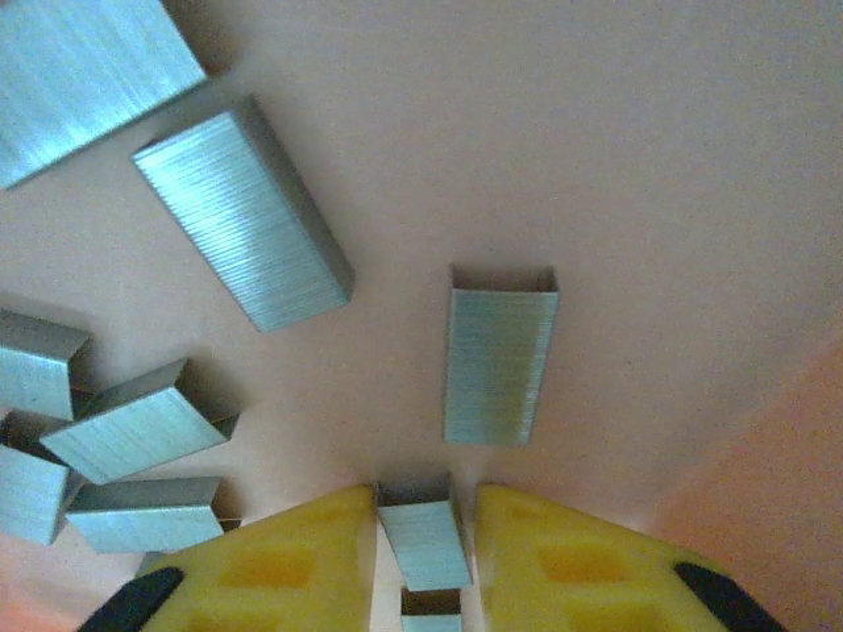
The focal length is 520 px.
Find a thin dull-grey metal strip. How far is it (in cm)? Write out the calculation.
Pixel: (224, 177)
Opposite edges: (192, 127), (304, 317)
Size in pixels = √((304 − 192)² + (317 − 127)²) = 221 px
Physical size ≈ 2.3 cm
Distance = focal length × physical size ÷ size in pixels = 520 × 2.3 ÷ 221 = 5.4 cm
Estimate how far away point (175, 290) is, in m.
0.07
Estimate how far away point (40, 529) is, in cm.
9.1
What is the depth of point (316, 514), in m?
0.08
